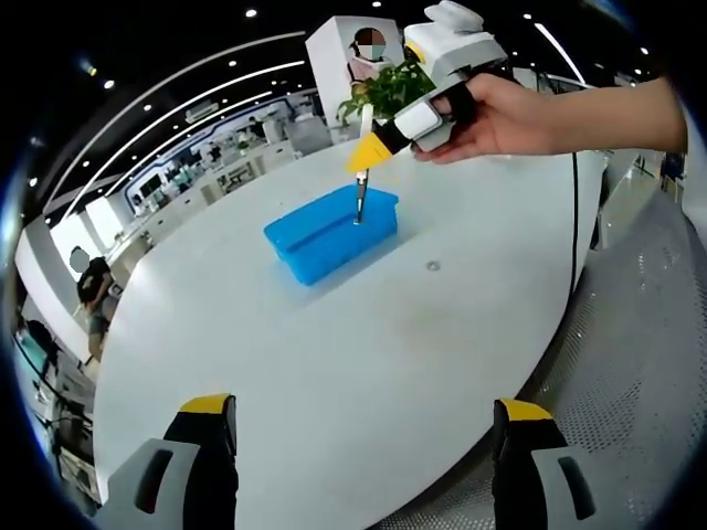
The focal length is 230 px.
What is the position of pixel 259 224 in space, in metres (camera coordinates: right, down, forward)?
(-0.241, -0.135, 0.474)

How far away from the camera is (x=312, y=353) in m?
0.21

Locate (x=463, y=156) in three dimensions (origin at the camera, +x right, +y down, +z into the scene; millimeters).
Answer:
(94, -125, 188)

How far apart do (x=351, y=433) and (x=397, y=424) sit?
0.04 m

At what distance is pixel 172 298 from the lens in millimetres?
356

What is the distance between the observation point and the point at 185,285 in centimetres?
37.6

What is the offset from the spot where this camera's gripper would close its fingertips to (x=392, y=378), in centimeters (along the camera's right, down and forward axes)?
(1.8, 1.9, 6.6)

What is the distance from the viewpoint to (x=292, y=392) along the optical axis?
0.615 ft

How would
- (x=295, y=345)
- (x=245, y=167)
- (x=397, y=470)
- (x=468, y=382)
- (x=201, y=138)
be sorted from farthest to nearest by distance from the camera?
(x=201, y=138) > (x=245, y=167) > (x=295, y=345) > (x=468, y=382) > (x=397, y=470)

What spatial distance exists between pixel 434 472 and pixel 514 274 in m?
0.22

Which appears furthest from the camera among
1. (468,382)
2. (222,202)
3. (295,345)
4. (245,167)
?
(245,167)

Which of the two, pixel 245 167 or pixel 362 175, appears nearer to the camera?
pixel 362 175

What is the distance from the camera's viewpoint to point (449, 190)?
40.3 cm

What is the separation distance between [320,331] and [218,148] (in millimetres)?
5085

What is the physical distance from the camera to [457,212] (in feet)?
1.11

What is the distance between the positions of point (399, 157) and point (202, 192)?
2.26 metres

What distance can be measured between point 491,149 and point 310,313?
0.25m

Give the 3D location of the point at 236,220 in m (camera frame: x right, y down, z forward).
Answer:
(-0.354, -0.176, 0.551)

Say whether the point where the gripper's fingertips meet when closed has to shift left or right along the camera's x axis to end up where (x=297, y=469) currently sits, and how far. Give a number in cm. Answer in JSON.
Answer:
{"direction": "left", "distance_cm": 5.8}

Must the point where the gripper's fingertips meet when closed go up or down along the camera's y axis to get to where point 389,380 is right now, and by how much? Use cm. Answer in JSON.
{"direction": "down", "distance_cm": 2.1}

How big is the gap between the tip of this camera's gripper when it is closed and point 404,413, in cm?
6.3

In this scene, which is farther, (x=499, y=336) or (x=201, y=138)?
(x=201, y=138)

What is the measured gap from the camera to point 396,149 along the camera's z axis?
0.17 metres

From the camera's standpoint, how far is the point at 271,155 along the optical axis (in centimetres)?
211.4

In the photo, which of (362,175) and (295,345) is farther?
(295,345)

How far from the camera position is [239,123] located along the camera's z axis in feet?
11.04

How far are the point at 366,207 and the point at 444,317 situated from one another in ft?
0.78
